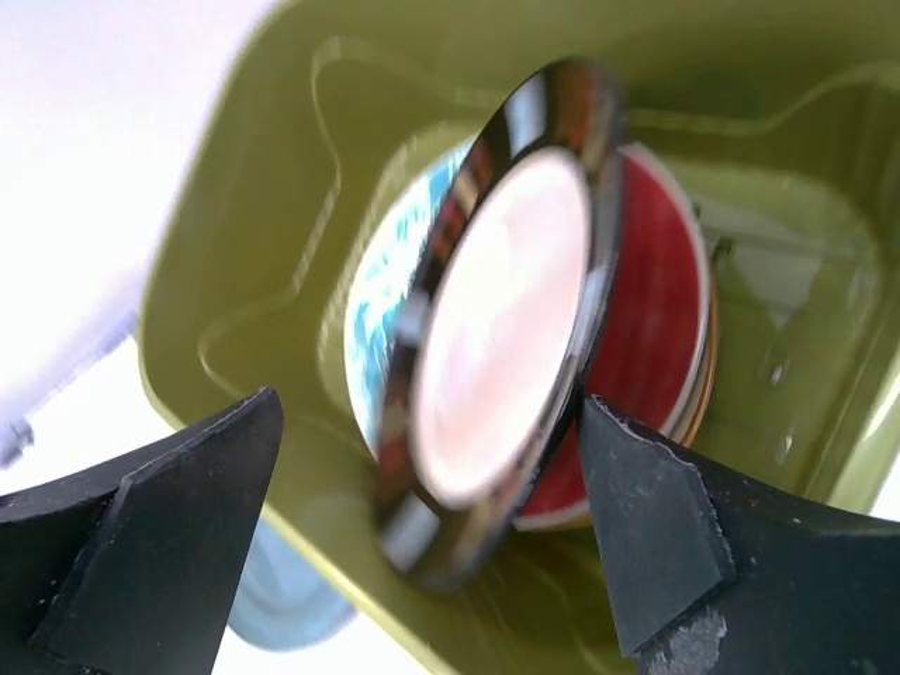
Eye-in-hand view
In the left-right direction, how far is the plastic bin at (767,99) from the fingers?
right 146mm
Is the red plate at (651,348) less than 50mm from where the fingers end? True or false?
false
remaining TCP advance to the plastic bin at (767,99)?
around 157mm
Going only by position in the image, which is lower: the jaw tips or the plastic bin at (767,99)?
the jaw tips
